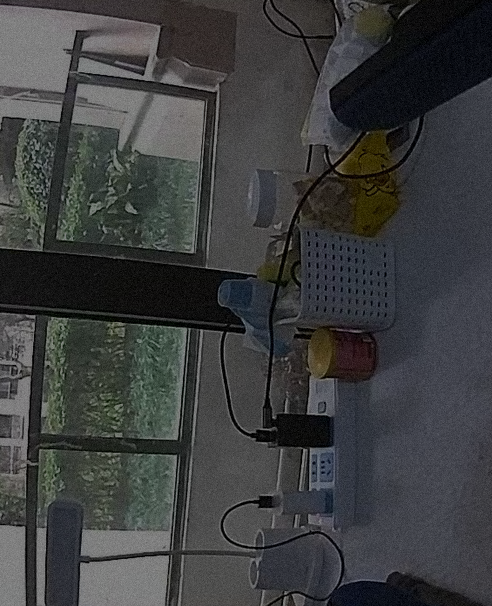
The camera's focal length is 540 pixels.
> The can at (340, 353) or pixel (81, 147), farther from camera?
Farther: pixel (81, 147)
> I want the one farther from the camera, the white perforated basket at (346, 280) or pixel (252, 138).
Pixel (252, 138), I'd say.
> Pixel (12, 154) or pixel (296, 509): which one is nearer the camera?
Pixel (296, 509) is nearer the lens.
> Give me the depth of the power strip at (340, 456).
Looks like 56.0 centimeters.
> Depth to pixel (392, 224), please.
It's about 53.9 centimeters away.
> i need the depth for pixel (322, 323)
That's 51.3 centimeters.
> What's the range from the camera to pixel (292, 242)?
51.5 centimeters.
